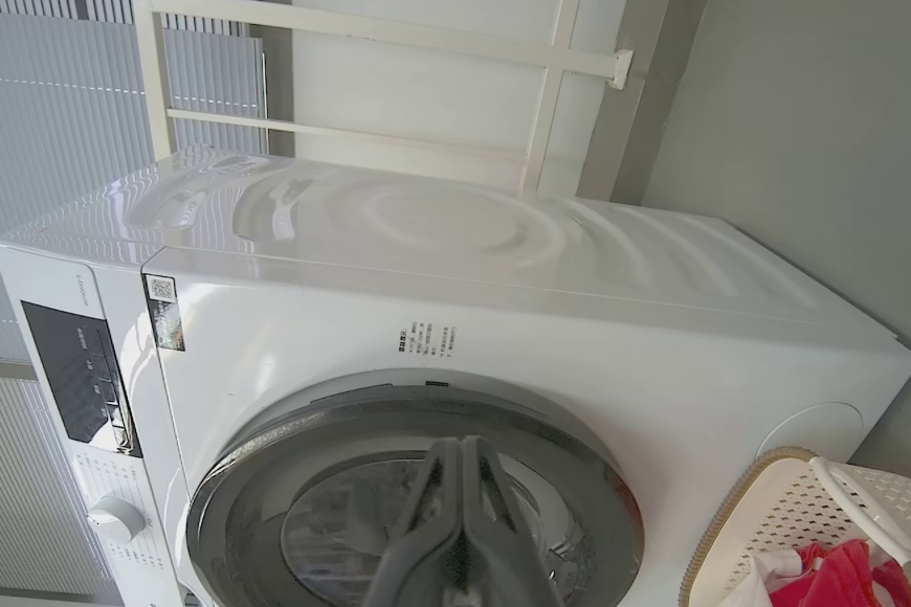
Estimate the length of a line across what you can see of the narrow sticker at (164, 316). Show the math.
Actual span: about 6.2 cm
Endpoints: (158, 275), (169, 349)
Span in pixels = sqrt((169 - 158)^2 + (349 - 275)^2) = 75 px
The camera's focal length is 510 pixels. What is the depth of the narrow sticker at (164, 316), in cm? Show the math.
Distance from the camera = focal length * actual span / span in pixels = 510 * 6.2 / 75 = 42.2 cm
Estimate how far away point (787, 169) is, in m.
0.658
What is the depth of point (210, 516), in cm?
47.9
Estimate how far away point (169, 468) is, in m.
0.504
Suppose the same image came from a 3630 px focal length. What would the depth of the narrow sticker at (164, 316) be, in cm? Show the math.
Distance from the camera = focal length * actual span / span in pixels = 3630 * 6.2 / 75 = 300.1 cm
